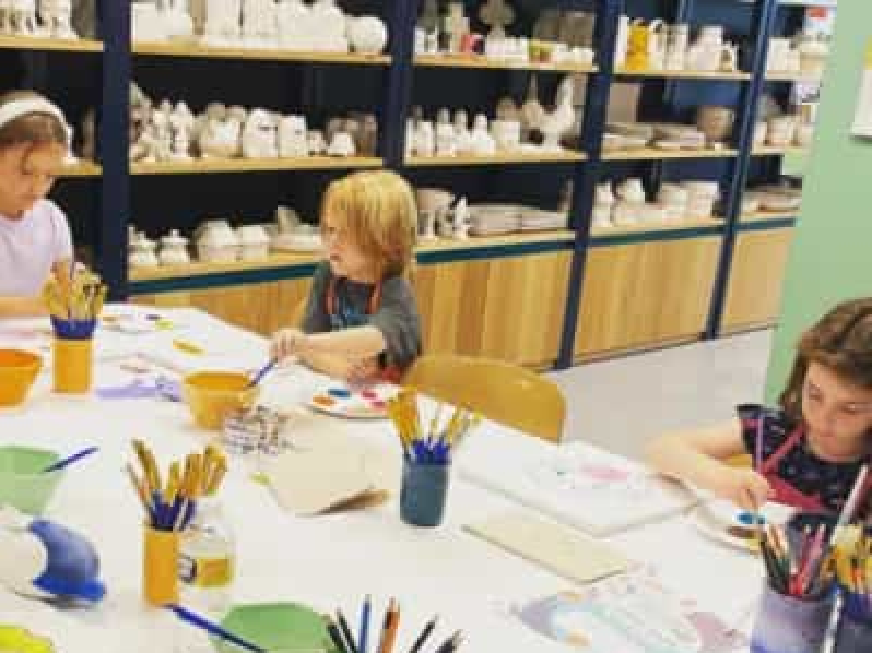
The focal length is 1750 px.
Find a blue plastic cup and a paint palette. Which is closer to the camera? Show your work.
Blue plastic cup: pixel (790, 634), depth ≈ 190.9 cm
Paint palette: pixel (737, 523), depth ≈ 231.7 cm
Depths: 190.9 < 231.7
Closer: blue plastic cup
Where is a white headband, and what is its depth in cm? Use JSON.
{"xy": [20, 112], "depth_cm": 328.6}
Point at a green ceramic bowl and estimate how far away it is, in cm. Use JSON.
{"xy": [280, 647], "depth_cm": 182.8}
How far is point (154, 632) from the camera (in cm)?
191.3
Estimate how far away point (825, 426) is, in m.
2.485
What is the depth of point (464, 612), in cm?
200.8
